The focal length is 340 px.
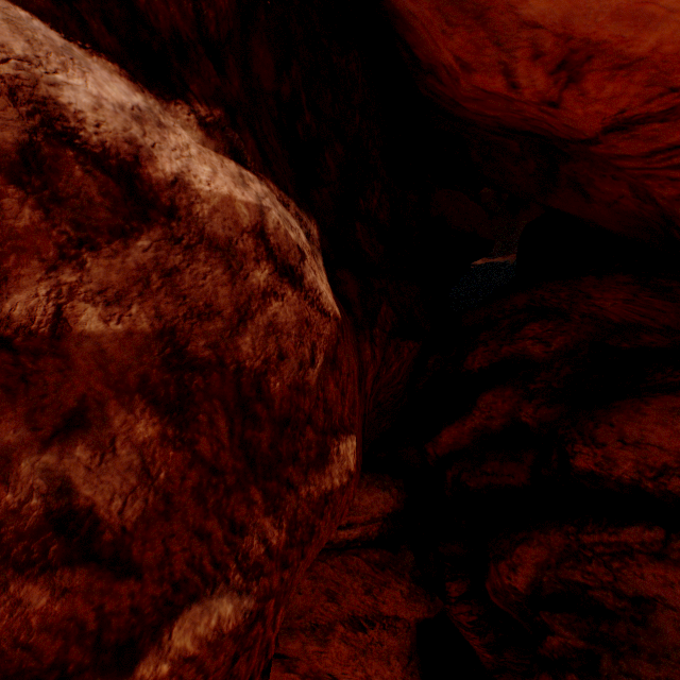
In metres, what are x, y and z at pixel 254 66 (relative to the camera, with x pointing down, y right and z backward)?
(-3.47, -1.09, -4.32)

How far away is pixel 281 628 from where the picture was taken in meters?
8.00

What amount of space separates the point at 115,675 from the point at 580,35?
610 cm

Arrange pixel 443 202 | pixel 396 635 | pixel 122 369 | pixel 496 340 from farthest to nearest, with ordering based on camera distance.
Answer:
pixel 443 202
pixel 396 635
pixel 496 340
pixel 122 369

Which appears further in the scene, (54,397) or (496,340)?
(496,340)

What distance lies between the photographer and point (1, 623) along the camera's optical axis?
1590 millimetres

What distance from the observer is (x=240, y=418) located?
2.95 m

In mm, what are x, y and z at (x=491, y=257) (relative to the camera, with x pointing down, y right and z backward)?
(-5162, 9491, -21312)

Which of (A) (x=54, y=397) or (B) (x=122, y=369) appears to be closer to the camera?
(A) (x=54, y=397)

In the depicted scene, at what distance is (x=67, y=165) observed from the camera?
6.63 feet

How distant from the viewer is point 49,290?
6.16 ft

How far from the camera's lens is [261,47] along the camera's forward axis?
14.3 ft

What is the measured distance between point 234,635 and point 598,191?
798 cm

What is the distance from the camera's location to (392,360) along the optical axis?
21.7ft

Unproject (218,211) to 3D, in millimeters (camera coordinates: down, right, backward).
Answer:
(-1116, -1060, -2963)

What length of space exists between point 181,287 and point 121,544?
172 cm

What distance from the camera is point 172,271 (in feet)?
8.30

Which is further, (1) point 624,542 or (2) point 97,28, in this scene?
(1) point 624,542

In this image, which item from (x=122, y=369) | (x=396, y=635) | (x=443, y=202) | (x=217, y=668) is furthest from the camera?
(x=443, y=202)

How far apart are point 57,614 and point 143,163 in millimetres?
2791

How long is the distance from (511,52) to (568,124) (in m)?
1.23

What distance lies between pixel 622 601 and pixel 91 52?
810cm

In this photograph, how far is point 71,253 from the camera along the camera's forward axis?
2.02 m
